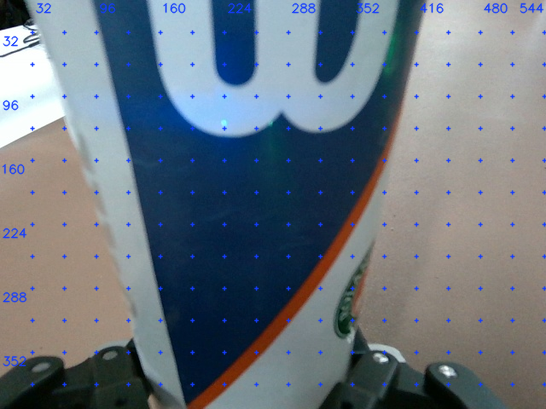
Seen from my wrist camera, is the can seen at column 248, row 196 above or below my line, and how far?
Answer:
0.073 metres up
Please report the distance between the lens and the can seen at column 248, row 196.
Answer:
About 0.056 metres
